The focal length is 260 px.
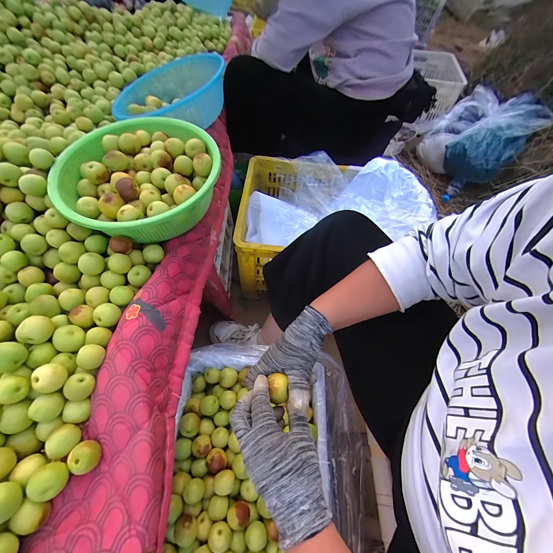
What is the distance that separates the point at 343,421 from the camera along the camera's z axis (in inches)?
21.24

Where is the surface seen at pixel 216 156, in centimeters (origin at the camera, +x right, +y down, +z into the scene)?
(-10.6, -21.2, 46.5)

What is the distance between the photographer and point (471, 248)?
25.8cm

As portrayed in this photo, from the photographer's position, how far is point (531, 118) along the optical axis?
1.011 m

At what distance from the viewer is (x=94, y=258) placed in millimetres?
401

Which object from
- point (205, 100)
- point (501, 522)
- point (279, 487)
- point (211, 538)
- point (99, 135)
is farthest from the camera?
point (205, 100)

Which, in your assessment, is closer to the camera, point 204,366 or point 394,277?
point 394,277

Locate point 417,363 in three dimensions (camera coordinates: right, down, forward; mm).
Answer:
(247, 153, 462)

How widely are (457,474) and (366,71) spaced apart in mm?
1003

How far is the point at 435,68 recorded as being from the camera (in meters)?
1.395

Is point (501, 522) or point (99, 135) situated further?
point (99, 135)

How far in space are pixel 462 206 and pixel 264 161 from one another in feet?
3.078

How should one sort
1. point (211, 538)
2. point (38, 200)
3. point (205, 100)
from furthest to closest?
point (205, 100), point (38, 200), point (211, 538)

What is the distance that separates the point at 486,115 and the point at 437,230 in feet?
3.991

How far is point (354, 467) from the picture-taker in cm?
51.3

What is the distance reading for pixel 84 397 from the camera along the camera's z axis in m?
0.325

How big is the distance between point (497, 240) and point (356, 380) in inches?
13.11

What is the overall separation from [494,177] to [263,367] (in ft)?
4.200

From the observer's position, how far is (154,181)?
46.0 cm

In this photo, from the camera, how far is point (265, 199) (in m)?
0.770

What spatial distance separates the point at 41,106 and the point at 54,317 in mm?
667

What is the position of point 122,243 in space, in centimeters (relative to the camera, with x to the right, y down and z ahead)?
(-24.2, -5.2, 41.2)
